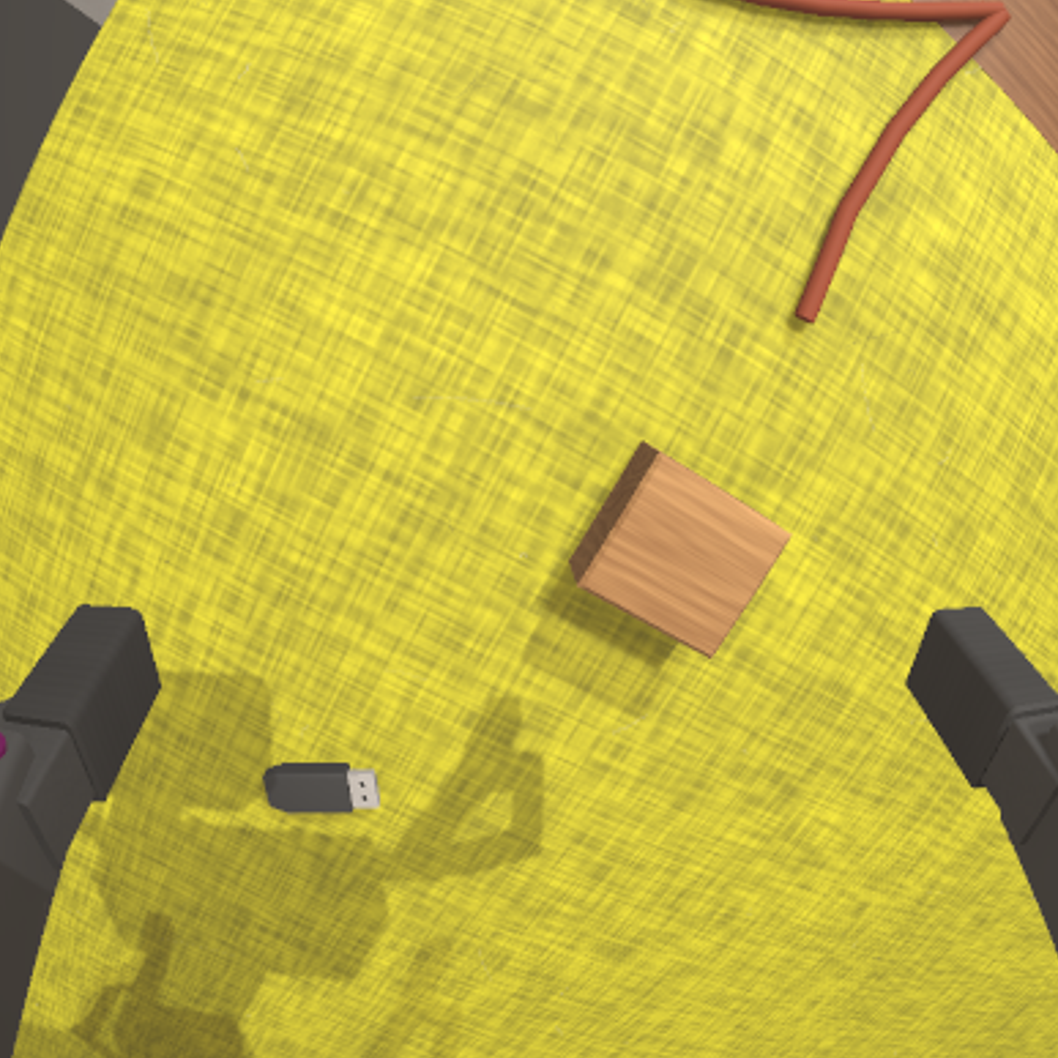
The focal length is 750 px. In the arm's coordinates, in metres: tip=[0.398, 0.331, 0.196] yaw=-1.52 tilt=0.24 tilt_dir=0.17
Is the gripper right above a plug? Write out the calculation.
Plug: pixel (321, 788)
Going straight down, the gripper lands at: (518, 464)
Error right in the picture: about -0.063 m
Error up in the picture: about -0.108 m
Picture right, in the arm's axes = (cos(yaw), sin(yaw)) = (cos(-1.52), sin(-1.52)) = (0.051, -0.999)
Picture up, in the arm's axes = (-sin(yaw), cos(yaw)) = (0.999, 0.051)
Move = error right * picture right + error up * picture up = -0.063 * (0.051, -0.999) + (-0.108) * (0.999, 0.051) = (-0.111, 0.057) m
New position = tip + move = (0.398, 0.331) + (-0.111, 0.057) = (0.287, 0.388) m
Length of the move = sqrt((-0.111)^2 + 0.057^2) = 0.125 m
Lined up (within 0.02 m)? 0.125 >= 0.02, so no
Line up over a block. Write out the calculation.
Block: pixel (676, 550)
Going straight down, the gripper lands at: (518, 464)
Error right in the picture: about 0.042 m
Error up in the picture: about -0.018 m
Picture right, in the arm's axes = (cos(yaw), sin(yaw)) = (cos(-1.52), sin(-1.52)) = (0.051, -0.999)
Picture up, in the arm's axes = (-sin(yaw), cos(yaw)) = (0.999, 0.051)
Move = error right * picture right + error up * picture up = 0.042 * (0.051, -0.999) + (-0.018) * (0.999, 0.051) = (-0.016, -0.043) m
New position = tip + move = (0.398, 0.331) + (-0.016, -0.043) = (0.382, 0.288) m
Length of the move = sqrt((-0.016)^2 + (-0.043)^2) = 0.046 m
Lined up before moving (within 0.02 m)? 0.046 >= 0.02, so no
